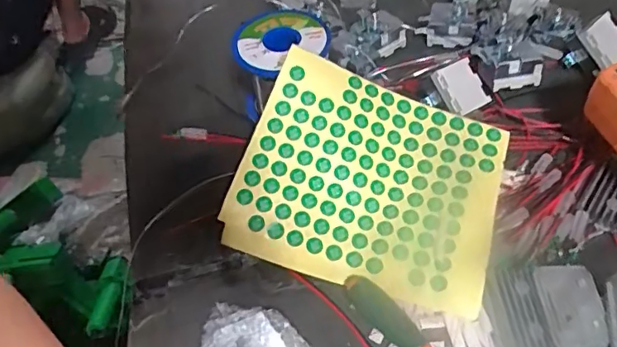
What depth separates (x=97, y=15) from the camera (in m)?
2.143

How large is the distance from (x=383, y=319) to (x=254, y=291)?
7.6 centimetres

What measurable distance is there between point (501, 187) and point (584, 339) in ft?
0.338

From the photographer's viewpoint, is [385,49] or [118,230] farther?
[118,230]

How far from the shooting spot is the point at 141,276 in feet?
1.065

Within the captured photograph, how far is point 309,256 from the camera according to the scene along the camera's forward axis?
0.304 metres

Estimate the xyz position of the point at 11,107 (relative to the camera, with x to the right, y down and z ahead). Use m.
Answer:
(-0.839, -0.186, 1.479)

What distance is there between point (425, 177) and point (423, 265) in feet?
0.198

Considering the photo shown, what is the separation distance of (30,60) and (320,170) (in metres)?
1.451

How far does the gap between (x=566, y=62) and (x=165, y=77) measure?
324 mm

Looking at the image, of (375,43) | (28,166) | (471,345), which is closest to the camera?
(471,345)

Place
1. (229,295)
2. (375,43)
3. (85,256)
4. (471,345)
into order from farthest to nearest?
(85,256)
(375,43)
(229,295)
(471,345)

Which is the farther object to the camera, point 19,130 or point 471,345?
point 19,130

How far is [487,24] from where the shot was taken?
40.4 centimetres

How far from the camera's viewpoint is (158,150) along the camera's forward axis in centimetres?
38.9

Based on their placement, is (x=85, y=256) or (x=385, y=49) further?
(x=85, y=256)

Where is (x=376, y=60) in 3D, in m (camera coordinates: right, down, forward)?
(0.053, -0.087, 0.404)

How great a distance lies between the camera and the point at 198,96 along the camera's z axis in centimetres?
41.6

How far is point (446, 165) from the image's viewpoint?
0.331m

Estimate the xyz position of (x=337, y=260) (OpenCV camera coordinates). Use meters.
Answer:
(0.017, 0.051, 0.303)

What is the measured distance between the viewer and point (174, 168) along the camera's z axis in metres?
0.382

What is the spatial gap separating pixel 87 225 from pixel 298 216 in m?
0.796

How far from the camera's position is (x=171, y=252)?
1.081ft
